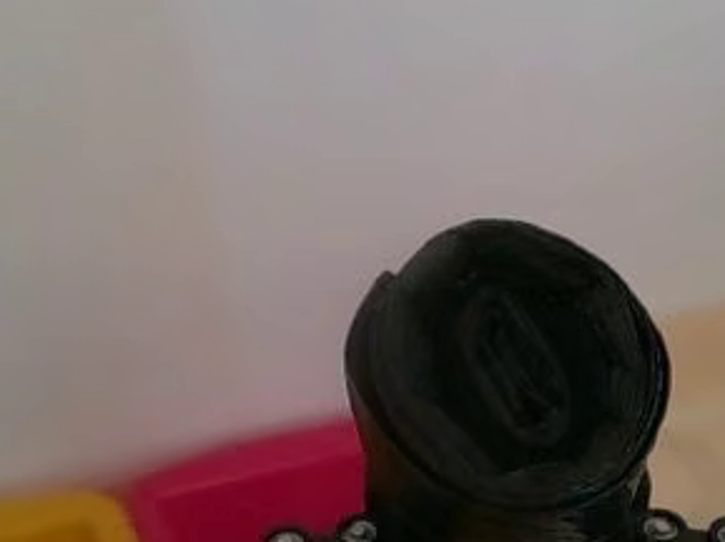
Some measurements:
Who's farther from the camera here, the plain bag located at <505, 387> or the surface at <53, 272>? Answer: the surface at <53, 272>
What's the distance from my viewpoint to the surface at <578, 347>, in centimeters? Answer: 15 centimeters
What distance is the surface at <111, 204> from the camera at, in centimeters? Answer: 28 centimeters
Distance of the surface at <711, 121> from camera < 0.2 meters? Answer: no
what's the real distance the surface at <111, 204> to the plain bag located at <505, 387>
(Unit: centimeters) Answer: 16 centimeters
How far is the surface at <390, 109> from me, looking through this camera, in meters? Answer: 0.30 meters
